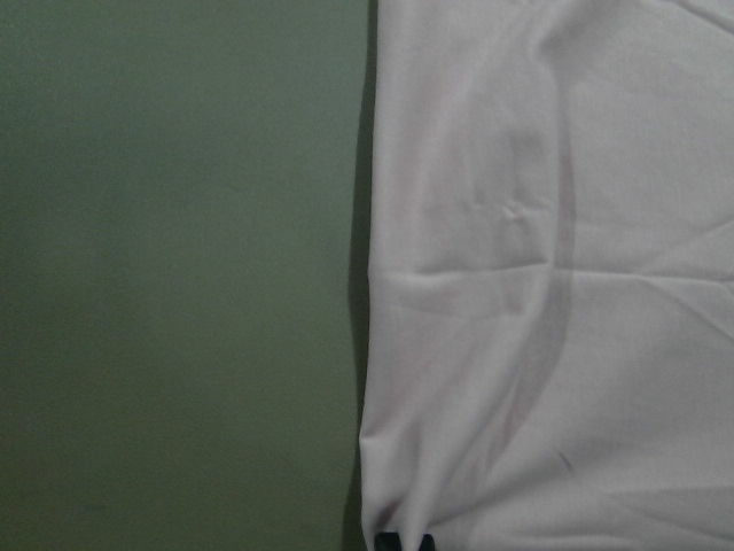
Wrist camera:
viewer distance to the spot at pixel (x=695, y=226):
7.8 inches
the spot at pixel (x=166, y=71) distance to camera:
7.5 inches
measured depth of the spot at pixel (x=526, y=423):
6.7 inches
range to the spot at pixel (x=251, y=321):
6.9 inches
